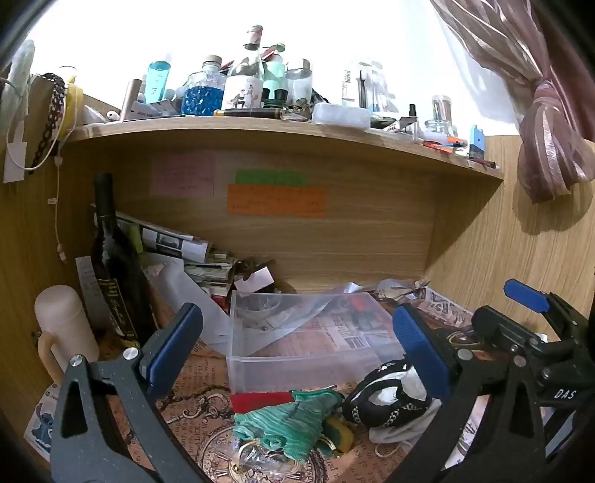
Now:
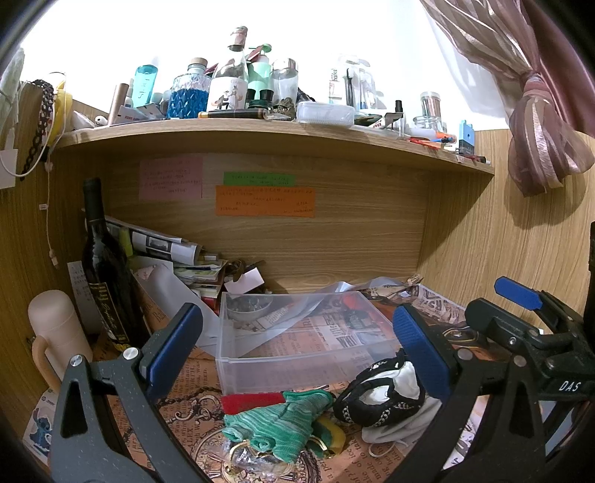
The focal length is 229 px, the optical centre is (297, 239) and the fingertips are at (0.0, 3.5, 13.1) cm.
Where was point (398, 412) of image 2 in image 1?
[406, 414]
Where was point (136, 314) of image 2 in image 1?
[145, 311]
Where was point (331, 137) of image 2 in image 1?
[347, 139]
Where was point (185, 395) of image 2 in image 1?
[193, 392]
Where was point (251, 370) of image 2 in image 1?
[260, 369]
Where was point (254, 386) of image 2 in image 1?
[263, 385]
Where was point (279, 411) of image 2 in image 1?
[289, 410]
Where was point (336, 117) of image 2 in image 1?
[352, 119]
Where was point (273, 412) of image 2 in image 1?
[283, 411]
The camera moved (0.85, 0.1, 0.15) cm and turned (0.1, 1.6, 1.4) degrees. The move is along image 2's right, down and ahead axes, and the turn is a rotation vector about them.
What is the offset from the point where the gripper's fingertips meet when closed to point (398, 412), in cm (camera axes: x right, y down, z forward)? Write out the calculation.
In image 1: (406, 414)
Lens distortion: too large to triangulate
Depth: about 15.7 cm
Right of the camera: about 9.7 cm
Down from the camera: about 16.8 cm
From the fingertips = (right, down, depth) - fingertips = (9.7, 16.8, 15.7) - (0.0, 3.5, 13.1) = (9.7, 13.3, 2.6) cm
Is that point where the fingertips would close? no
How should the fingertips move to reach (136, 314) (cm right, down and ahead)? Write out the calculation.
In image 1: (145, 311)
Lens distortion: too large to triangulate
Depth: about 25.1 cm
Right of the camera: about -22.8 cm
Down from the camera: about 10.6 cm
From the fingertips = (right, down, depth) - fingertips = (-22.8, 10.6, 25.1) - (0.0, 3.5, 13.1) = (-22.8, 7.1, 12.0) cm
Is that point where the fingertips would close? no
